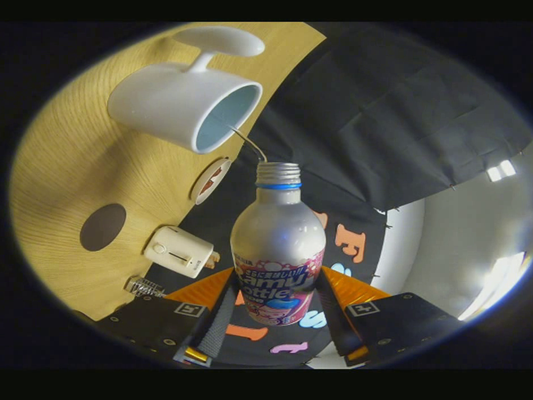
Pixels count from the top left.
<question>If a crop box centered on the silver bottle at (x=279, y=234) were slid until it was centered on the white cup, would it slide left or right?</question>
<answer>left</answer>
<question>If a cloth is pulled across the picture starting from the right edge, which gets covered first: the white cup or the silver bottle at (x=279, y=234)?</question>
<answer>the silver bottle</answer>
